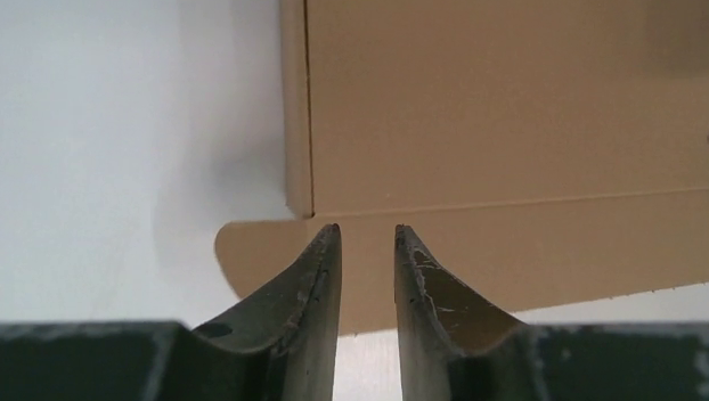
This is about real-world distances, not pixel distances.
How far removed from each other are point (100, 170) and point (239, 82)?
8.7cm

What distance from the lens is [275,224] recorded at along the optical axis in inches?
9.28

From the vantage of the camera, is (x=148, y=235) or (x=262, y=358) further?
(x=148, y=235)

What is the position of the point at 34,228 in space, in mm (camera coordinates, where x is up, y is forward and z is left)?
(-14, 260, 166)

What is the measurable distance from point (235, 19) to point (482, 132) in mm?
148

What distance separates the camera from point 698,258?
0.294m

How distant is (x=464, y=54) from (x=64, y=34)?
0.204 meters

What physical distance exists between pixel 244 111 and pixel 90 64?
0.081 metres

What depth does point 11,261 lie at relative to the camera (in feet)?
0.851

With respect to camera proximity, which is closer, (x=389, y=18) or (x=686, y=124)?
(x=389, y=18)

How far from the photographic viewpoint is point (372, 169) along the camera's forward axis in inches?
9.28

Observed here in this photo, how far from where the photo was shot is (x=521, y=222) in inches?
10.18

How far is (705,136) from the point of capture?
0.282 m

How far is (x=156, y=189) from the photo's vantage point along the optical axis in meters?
0.272

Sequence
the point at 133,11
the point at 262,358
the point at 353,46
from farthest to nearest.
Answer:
the point at 133,11 → the point at 353,46 → the point at 262,358

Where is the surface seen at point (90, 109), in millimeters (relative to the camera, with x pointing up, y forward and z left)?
(48, 258, 138)

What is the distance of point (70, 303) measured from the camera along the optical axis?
0.269m

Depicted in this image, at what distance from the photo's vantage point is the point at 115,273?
0.895 feet

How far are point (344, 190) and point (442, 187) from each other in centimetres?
5.0

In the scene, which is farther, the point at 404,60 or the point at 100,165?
the point at 100,165

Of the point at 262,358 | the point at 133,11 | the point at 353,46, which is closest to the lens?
the point at 262,358

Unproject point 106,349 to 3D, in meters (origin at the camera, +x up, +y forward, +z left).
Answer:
(-0.010, 0.034, 0.016)

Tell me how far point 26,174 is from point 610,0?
1.060ft
